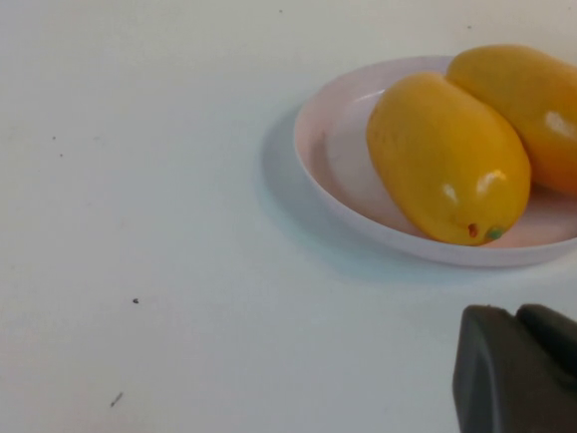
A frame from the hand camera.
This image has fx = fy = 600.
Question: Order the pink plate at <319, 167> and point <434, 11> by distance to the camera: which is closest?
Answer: pink plate at <319, 167>

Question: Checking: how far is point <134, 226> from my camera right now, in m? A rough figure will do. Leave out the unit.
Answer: 0.31

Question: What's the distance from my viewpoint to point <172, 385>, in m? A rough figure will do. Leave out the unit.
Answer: 0.24

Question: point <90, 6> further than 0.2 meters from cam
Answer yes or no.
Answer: yes

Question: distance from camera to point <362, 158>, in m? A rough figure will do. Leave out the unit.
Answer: 0.35

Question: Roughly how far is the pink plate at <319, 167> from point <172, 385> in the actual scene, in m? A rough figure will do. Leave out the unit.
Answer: 0.15

